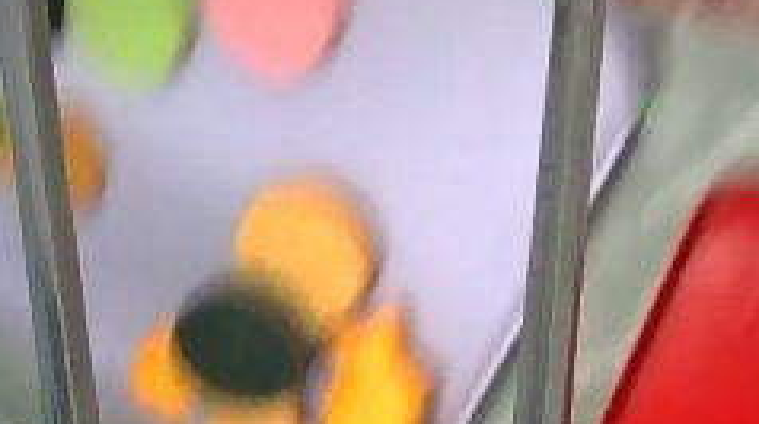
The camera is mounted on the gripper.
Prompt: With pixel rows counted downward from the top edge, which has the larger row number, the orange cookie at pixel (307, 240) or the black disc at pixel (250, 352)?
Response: the black disc

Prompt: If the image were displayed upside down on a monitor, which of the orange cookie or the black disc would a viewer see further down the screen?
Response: the orange cookie

